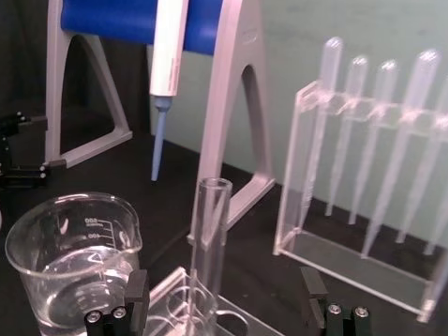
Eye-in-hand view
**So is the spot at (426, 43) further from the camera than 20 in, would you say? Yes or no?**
yes

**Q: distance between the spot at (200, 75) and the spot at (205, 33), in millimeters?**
598 mm

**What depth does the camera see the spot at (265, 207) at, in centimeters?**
51.1 cm

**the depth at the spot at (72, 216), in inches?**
12.2 in

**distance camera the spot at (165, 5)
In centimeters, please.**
35.2 cm

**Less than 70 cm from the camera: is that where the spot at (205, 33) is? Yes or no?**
yes

